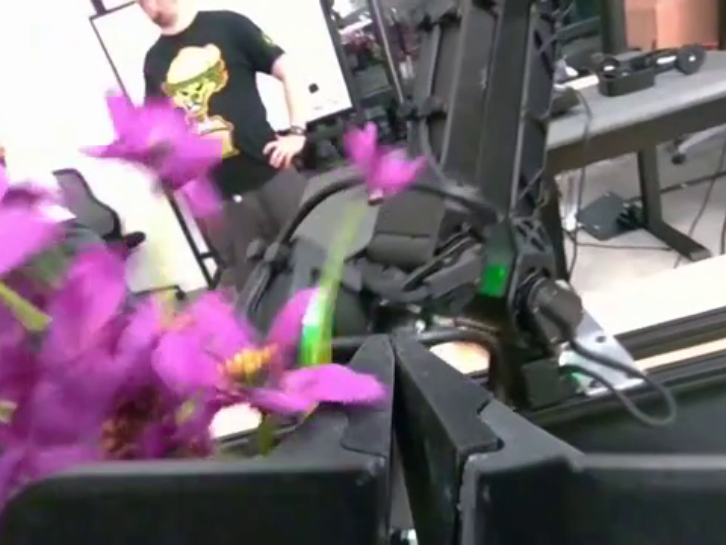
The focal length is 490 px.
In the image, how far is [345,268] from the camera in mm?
293

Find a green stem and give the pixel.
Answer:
(325, 308)

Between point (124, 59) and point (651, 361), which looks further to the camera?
point (124, 59)

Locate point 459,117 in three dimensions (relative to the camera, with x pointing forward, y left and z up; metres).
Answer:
(0.319, -0.062, 0.101)

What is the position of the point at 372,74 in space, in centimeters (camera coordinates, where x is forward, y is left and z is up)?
(308.8, -6.0, 124.8)

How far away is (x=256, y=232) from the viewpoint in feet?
6.557

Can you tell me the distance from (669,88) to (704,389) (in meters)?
0.487

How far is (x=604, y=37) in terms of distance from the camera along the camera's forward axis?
1.077m

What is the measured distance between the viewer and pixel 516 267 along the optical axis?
0.347 metres

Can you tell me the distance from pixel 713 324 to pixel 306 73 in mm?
2561

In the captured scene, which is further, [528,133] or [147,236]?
[147,236]

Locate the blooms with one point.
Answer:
[164,364]

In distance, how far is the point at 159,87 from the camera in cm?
178.5

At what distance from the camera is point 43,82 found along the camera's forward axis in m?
2.707

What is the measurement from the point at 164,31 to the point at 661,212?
235.9 centimetres

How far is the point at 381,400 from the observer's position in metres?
0.074

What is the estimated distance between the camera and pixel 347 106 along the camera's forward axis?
2743 mm

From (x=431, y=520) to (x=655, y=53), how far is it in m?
0.940

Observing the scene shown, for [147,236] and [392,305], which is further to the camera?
[147,236]
